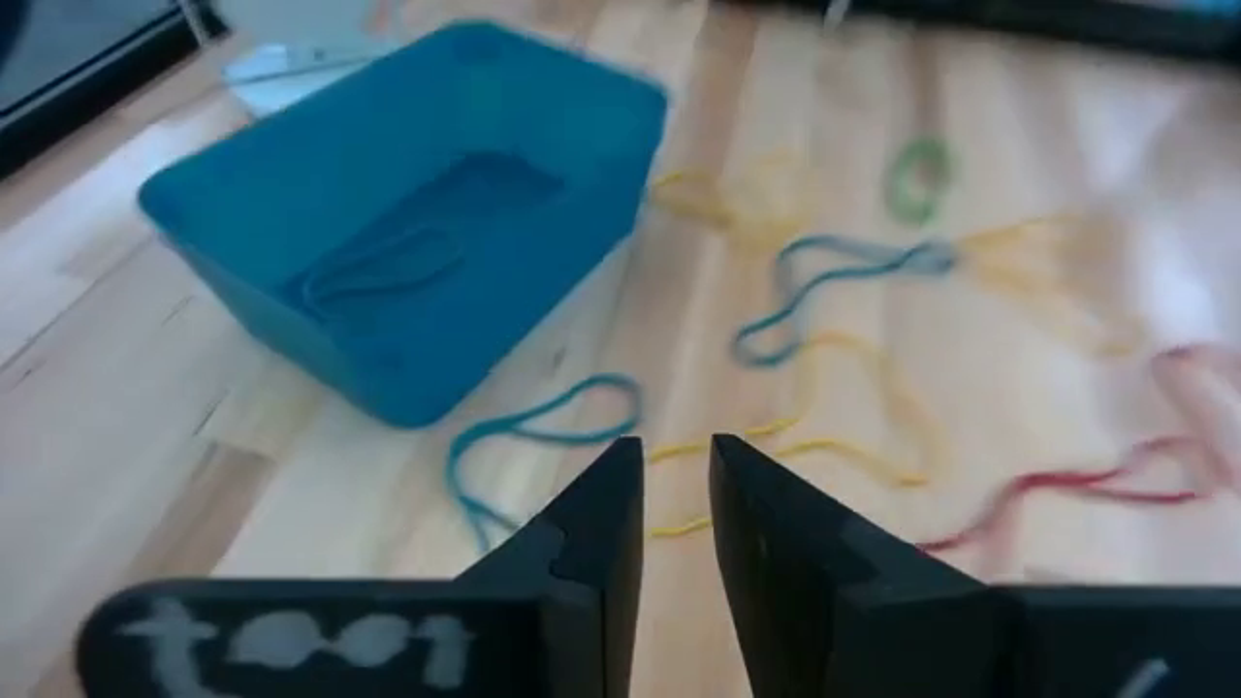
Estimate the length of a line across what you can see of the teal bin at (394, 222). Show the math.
Real size ≈ 13.9 cm
Edges: (332, 86), (550, 307)
Size in pixels = √((550 - 332)² + (307 - 86)²) = 310 px
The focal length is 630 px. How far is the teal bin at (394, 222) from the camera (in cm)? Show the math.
Distance from the camera = focal length × real size / size in pixels = 630 × 13.9 / 310 = 28.2 cm
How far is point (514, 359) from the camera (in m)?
0.27
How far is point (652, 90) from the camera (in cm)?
26.7
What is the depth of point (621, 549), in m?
0.07
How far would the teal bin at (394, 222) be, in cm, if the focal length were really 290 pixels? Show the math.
Distance from the camera = focal length × real size / size in pixels = 290 × 13.9 / 310 = 13.0 cm
